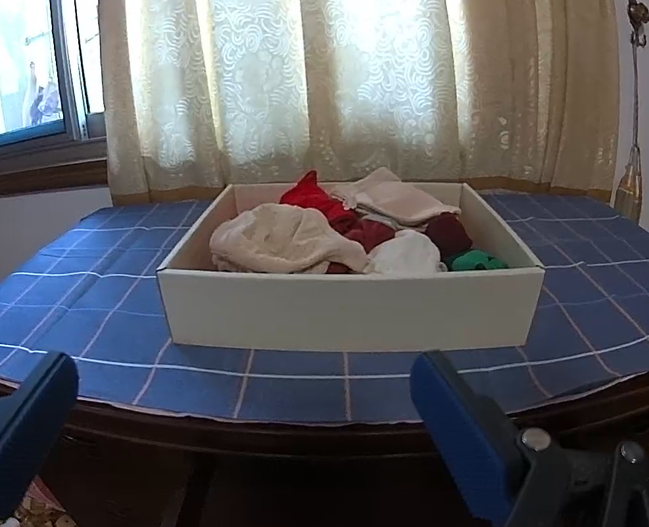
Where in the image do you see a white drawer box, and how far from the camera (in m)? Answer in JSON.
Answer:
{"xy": [350, 307], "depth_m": 0.353}

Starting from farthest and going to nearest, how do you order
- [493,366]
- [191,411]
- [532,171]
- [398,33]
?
[532,171], [398,33], [493,366], [191,411]

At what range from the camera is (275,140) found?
759 millimetres

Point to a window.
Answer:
(4, 8)

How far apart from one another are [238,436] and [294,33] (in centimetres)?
66.4

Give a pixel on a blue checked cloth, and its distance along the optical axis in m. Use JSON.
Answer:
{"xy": [96, 290], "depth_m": 0.477}

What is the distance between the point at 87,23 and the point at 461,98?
0.873 meters

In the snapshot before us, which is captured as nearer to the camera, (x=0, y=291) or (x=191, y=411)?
(x=191, y=411)

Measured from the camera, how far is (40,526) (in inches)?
24.76

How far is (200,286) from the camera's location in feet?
1.148

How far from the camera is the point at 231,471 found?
1.106 feet

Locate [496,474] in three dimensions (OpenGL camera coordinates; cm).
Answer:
(3.8, -4.4, -7.2)

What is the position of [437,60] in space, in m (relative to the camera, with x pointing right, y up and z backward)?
(0.228, 0.370, -0.667)

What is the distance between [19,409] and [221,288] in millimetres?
282

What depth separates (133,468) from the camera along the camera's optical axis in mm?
407

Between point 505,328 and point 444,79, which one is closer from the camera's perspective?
point 505,328

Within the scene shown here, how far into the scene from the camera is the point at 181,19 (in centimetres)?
62.0

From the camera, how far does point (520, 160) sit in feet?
2.529

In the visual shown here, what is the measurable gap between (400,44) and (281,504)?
28.89 inches

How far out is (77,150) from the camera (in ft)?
2.734
